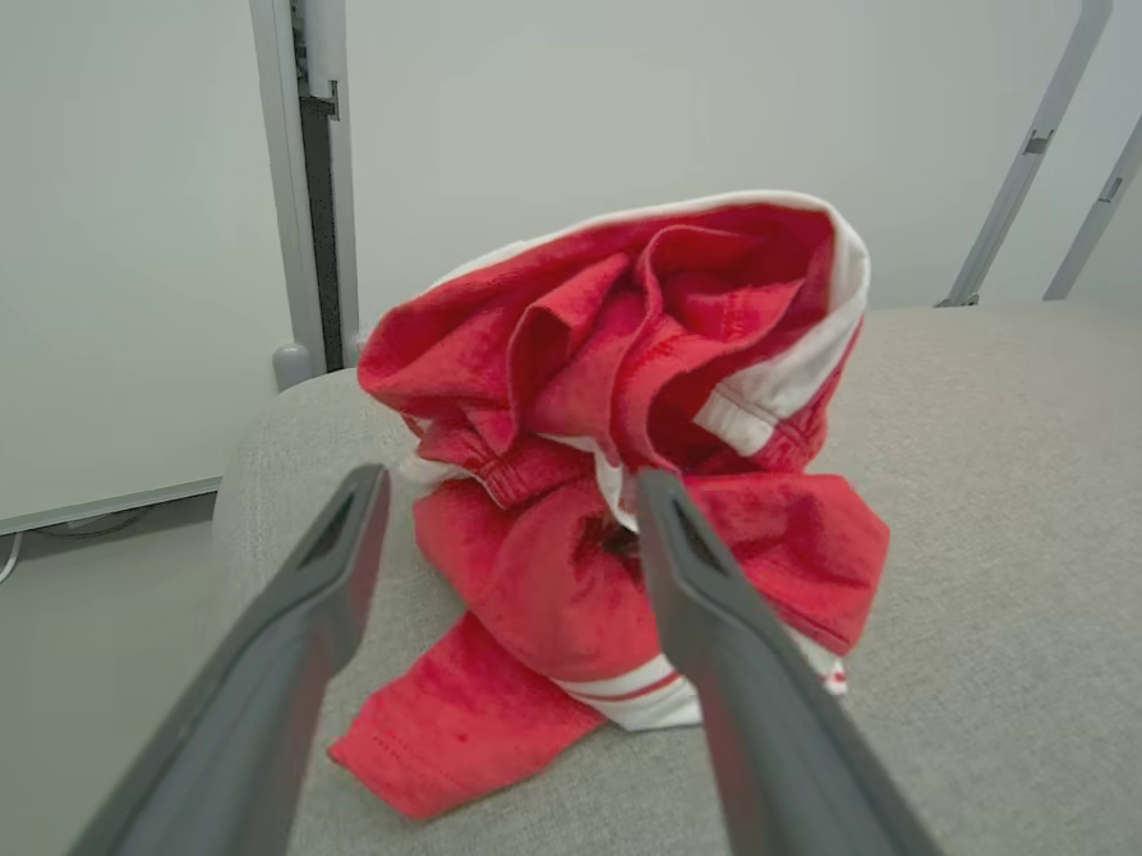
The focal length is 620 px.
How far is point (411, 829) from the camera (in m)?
0.199
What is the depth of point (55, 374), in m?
0.600
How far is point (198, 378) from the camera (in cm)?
66.5
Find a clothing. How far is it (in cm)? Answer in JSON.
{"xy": [625, 385], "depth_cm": 16.1}
